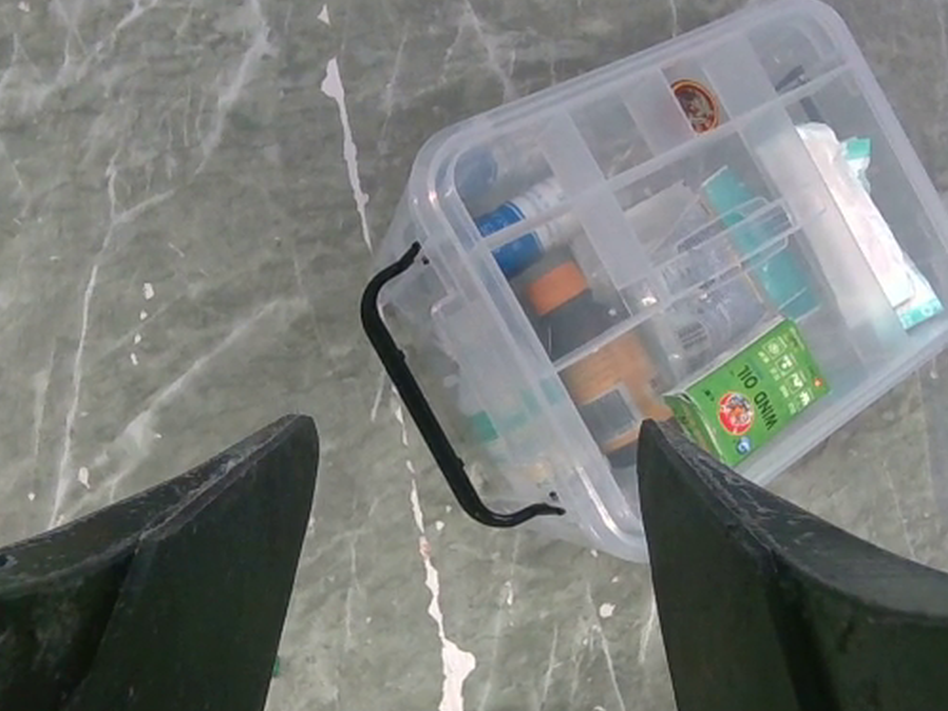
If the green box at (745, 400) stays put, which way does the black handle at (386, 348) go to reach it, right or left?
a: left b: right
b
Does a forward translation of 4 cm leave the gripper's fingertips short of the point level with the green box at (745, 400)?
a: No b: Yes
b
